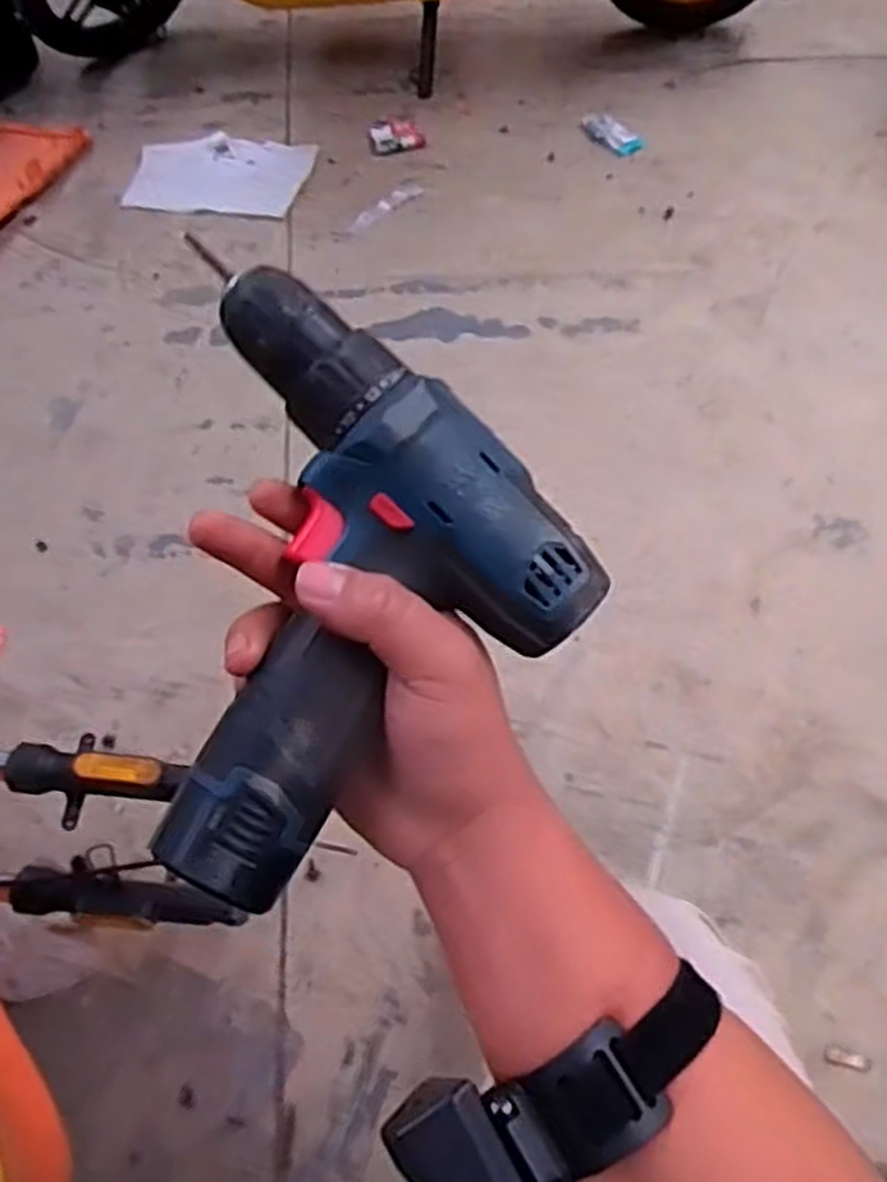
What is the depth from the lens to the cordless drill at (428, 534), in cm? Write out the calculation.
Opposite edges: (287, 270), (248, 913)
True size parallel to the image plane ~ 24.6 cm
Apparent size = sqrt((287 - 248)**2 + (913 - 270)**2) = 644 px
Focal length ~ 900 px
Depth = focal length * true size / apparent size = 900 * 24.6 / 644 = 34.4 cm
